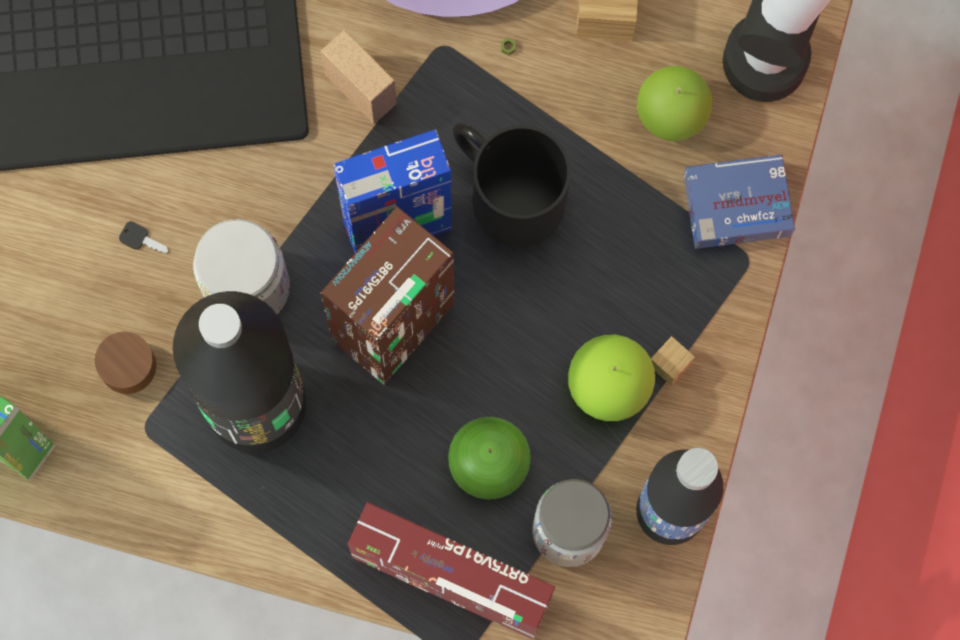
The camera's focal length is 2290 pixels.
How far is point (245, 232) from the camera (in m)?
1.920
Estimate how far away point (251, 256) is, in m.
1.915
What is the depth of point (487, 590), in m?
1.859
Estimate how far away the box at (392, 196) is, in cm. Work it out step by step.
Real size ≈ 9.5 cm
Edges: (342, 213), (450, 177)
Size in pixels = √((450 - 342)² + (213 - 177)²) = 114 px
Depth = focal length × real size / size in pixels = 2290 × 9.5 / 114 = 190.8 cm
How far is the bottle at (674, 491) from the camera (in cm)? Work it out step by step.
Real size ≈ 5.8 cm
Edges: (650, 475), (710, 515)
Size in pixels = √((710 - 650)² + (515 - 475)²) = 72 px
Depth = focal length × real size / size in pixels = 2290 × 5.8 / 72 = 184.5 cm
